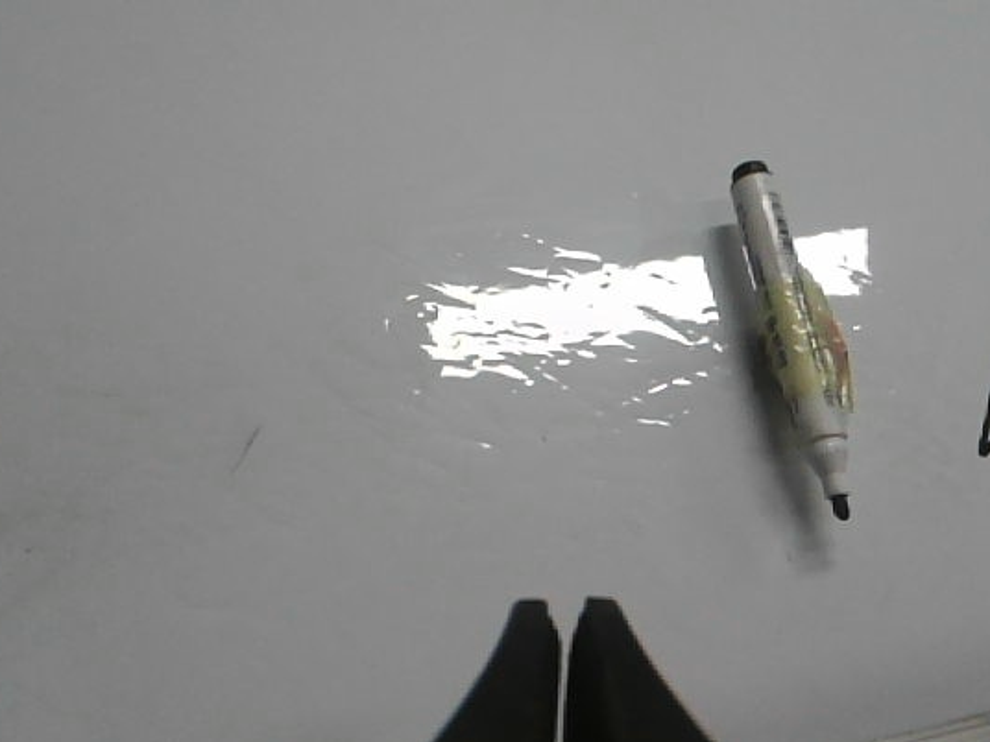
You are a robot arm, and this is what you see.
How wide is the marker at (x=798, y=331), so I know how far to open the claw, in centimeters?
2.5 cm.

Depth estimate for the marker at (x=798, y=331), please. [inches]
11.5 in.

